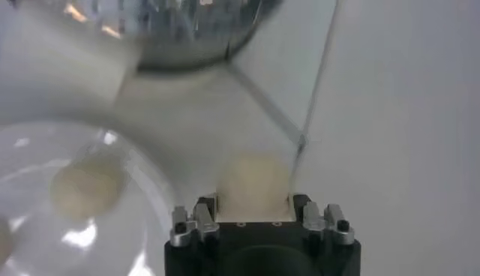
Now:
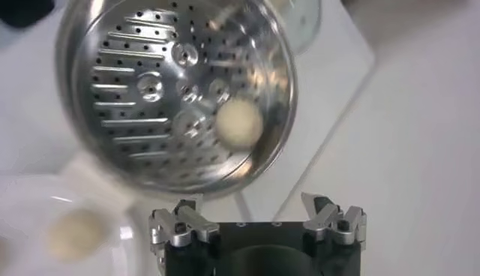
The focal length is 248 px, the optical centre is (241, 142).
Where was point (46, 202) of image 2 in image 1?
[36, 162]
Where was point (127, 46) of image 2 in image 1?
out of view
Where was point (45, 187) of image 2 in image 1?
[26, 143]
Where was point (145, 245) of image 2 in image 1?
[175, 184]
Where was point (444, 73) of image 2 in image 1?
out of view
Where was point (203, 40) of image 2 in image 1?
out of view
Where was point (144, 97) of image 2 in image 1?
out of view
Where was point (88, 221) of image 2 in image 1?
[96, 172]
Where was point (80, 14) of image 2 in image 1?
out of view
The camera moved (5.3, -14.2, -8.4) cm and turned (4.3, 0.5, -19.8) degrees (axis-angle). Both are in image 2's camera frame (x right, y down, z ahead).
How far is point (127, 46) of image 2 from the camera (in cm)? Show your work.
Same point in image 1: out of view, so can't triangulate
Depth by eye ≈ 33.2 cm
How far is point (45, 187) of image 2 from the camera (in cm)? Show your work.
Same point in image 1: (26, 143)
Lens distortion: small
Corrected for the turn = (26, 143) rotated by (-4.3, -0.5, 19.8) degrees = (33, 88)
Disparity in y = 88 - 187 = -99 px
Pixels from centre = 88 - 142 = -54 px
Depth = (focal length * move down - pixels from centre * move ahead) / disparity = (248 * (-14.2) - (-54) * (-8.4)) / (-99) = (-3521.6 - 453.6) / (-99) = -3975.2 / (-99) = 40.2 cm
